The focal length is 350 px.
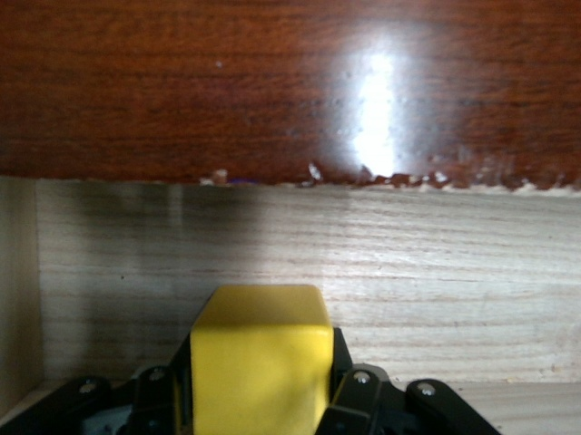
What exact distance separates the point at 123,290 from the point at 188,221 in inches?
1.76

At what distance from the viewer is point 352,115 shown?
0.076 metres

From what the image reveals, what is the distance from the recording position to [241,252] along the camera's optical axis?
164mm

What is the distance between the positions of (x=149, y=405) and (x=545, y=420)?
0.553ft

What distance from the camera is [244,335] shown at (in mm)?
121

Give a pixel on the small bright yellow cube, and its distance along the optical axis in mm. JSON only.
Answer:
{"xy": [262, 356], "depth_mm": 122}

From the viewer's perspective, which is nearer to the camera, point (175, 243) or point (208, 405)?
point (208, 405)

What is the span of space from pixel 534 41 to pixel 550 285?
148 mm

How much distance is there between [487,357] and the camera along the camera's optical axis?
0.180m

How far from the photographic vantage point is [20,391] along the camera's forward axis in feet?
0.490

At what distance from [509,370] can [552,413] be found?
24 mm

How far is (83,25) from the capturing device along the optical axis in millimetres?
71

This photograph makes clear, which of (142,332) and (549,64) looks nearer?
(549,64)

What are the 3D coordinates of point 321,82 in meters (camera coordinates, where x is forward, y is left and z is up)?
(0.075, -0.006, 0.029)

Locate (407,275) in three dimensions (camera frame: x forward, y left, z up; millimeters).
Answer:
(172, -56, -28)

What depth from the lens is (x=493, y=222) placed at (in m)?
0.172

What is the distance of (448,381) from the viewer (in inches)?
7.07

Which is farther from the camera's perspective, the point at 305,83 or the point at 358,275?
the point at 358,275
